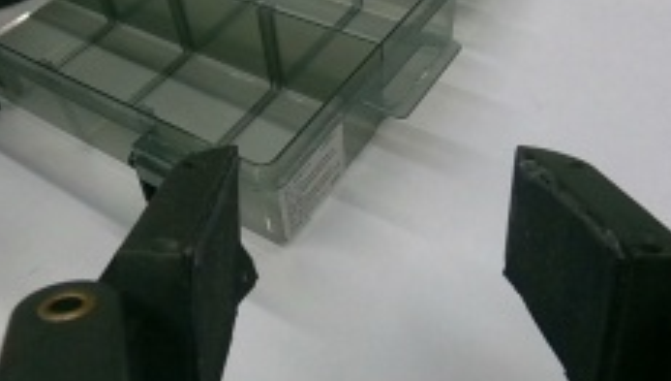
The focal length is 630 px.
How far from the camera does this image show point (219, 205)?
0.085 meters

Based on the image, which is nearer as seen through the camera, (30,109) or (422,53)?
(422,53)

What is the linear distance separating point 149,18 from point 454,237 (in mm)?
167

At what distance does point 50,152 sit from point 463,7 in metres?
0.187

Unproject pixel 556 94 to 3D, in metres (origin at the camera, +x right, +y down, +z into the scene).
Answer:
(0.086, -0.038, 0.246)

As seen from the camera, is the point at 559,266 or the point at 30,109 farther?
the point at 30,109

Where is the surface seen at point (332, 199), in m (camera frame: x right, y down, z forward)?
(-0.001, 0.003, 0.221)

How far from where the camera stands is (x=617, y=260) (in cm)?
7.2

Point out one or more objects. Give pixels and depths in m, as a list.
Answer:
- box [291,170]: 0.184 m

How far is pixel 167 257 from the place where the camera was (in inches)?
2.77

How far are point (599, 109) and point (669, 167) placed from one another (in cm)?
3.4

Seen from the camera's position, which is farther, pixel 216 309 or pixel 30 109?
pixel 30 109

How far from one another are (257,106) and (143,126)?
6.2 centimetres

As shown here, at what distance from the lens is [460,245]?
0.677 feet

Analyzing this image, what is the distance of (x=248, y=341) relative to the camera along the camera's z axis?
189mm

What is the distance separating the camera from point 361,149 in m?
0.230

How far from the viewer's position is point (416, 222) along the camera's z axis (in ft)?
0.698

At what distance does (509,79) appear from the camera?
0.830 feet
